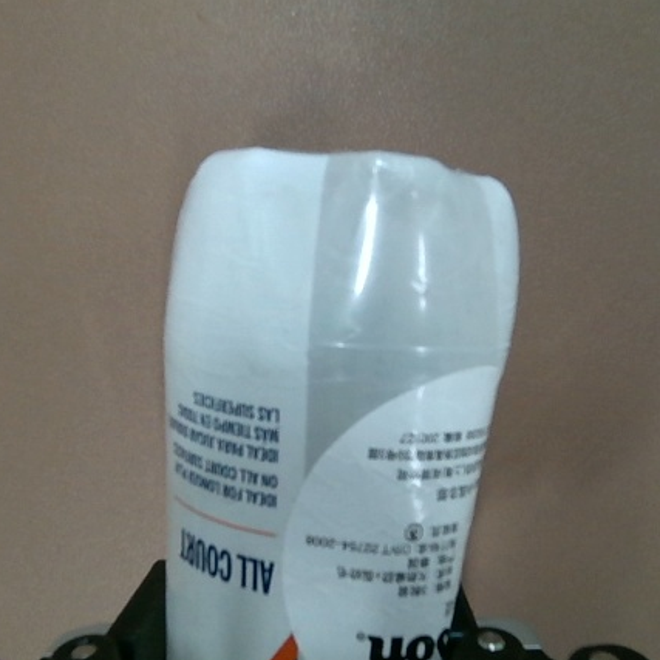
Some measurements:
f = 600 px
What lateral correction lines the TCP up with the can seen at (339, 453)? Answer in cm. Round it.
-> 1 cm right
